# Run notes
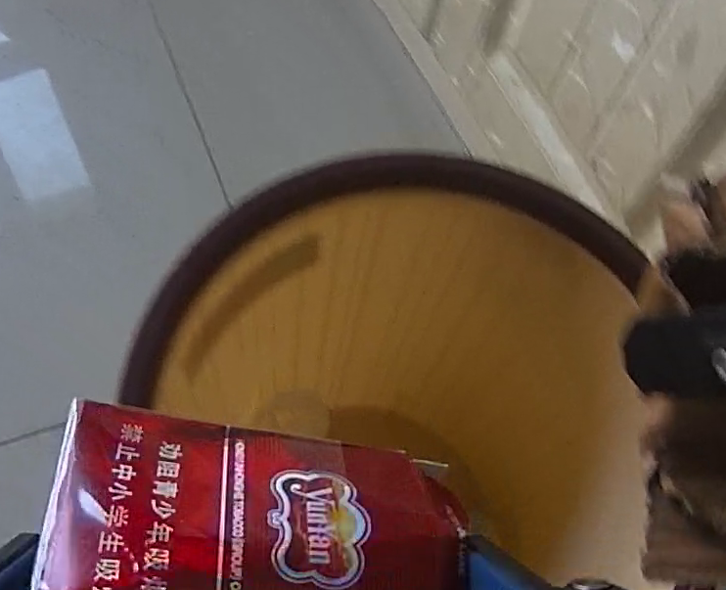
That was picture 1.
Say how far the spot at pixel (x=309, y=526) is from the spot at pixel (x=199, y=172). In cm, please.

53.4

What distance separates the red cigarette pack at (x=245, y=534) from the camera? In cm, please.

12.1

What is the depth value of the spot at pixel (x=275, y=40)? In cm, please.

70.7

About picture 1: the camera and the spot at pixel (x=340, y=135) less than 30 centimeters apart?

Nope

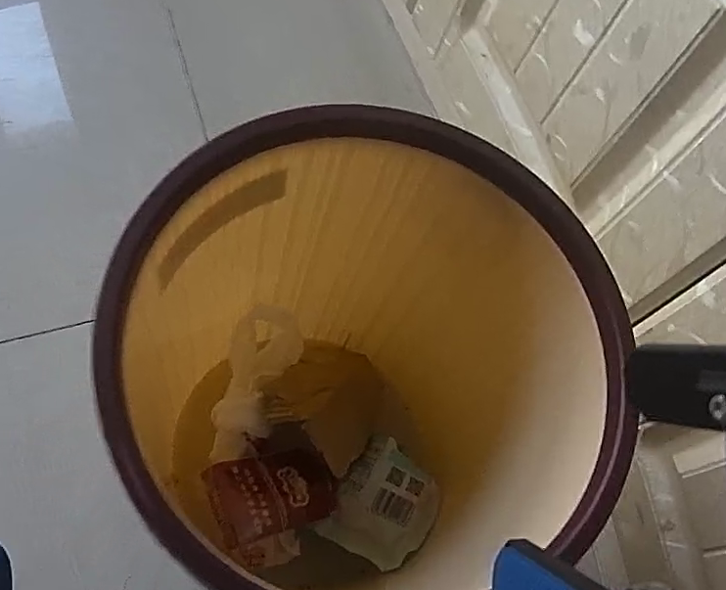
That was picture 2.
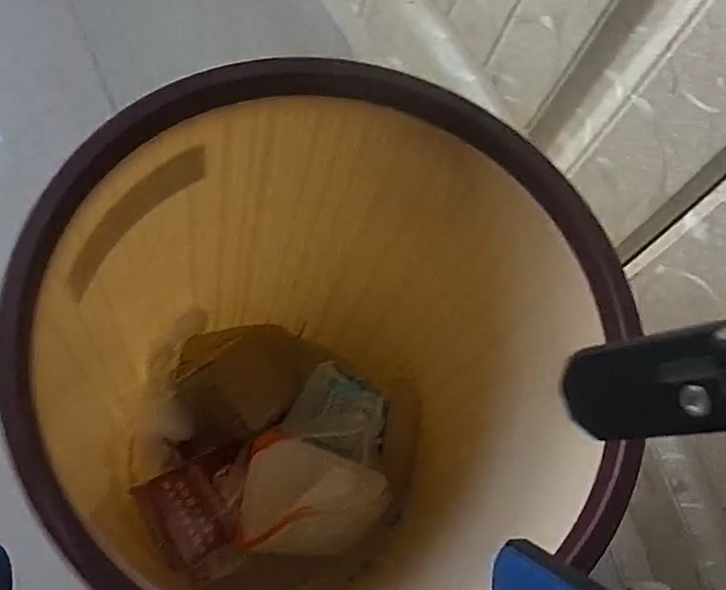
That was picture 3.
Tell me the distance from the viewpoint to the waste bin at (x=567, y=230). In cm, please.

30.9

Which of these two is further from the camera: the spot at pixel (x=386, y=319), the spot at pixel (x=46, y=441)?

spot at pixel (x=386, y=319)

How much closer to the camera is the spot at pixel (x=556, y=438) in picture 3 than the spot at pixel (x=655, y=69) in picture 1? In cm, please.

5.8

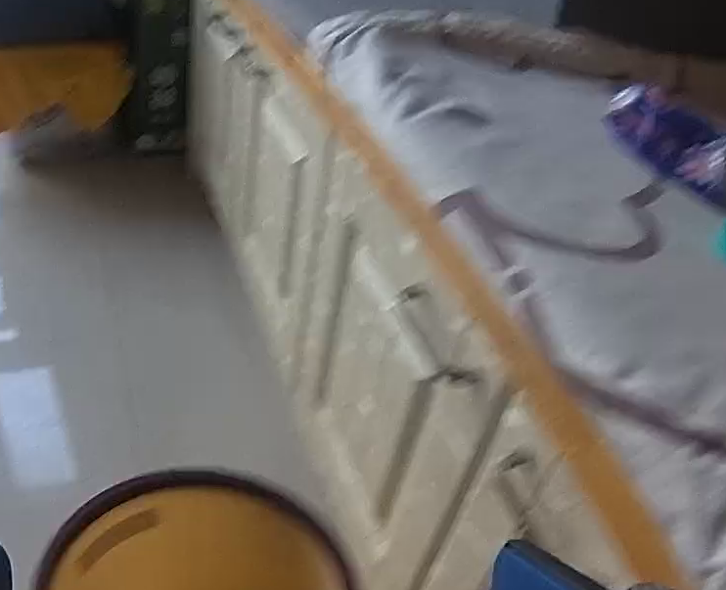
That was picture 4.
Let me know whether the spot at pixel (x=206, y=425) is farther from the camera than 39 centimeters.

Yep

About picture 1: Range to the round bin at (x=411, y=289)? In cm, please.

39.6

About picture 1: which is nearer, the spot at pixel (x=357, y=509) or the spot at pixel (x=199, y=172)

spot at pixel (x=357, y=509)

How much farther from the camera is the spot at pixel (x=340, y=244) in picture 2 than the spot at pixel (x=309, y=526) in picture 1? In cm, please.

33.0

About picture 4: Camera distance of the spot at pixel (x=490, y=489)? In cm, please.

48.6

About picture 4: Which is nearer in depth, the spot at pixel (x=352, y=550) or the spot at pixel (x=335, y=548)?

spot at pixel (x=335, y=548)

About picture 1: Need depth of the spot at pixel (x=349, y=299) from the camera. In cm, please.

39.8

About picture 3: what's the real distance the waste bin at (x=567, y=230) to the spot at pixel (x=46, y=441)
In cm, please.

22.6

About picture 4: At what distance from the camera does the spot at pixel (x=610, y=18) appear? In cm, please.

68.5

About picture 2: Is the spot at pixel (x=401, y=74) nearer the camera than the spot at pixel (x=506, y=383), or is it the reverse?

spot at pixel (x=506, y=383)

